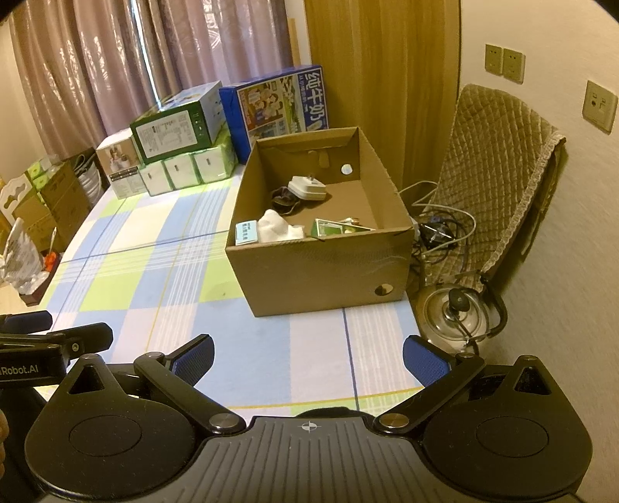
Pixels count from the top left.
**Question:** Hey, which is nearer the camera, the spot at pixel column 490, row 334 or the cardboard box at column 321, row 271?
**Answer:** The cardboard box at column 321, row 271 is nearer the lens.

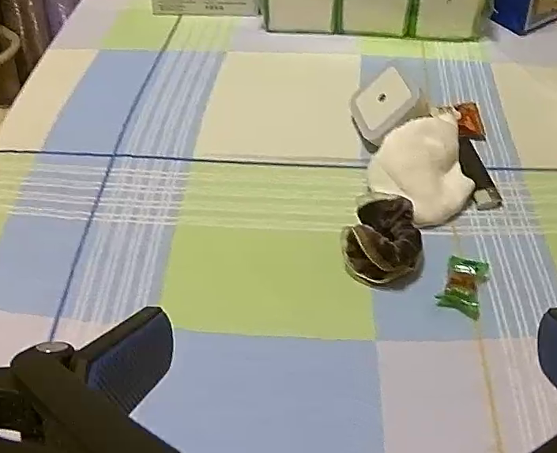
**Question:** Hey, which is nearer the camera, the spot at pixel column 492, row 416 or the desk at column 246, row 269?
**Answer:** The spot at pixel column 492, row 416 is nearer the lens.

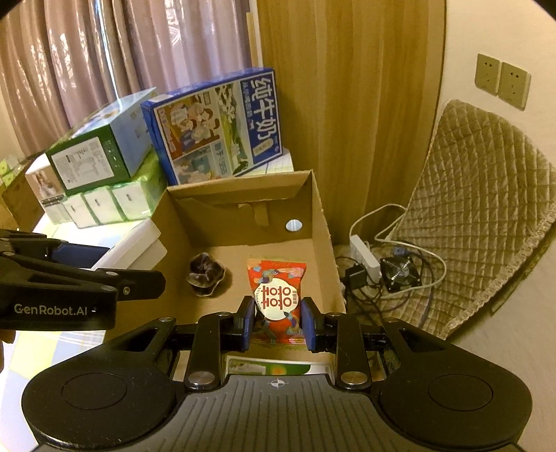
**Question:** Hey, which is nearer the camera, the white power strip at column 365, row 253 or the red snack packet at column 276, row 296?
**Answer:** The red snack packet is nearer the lens.

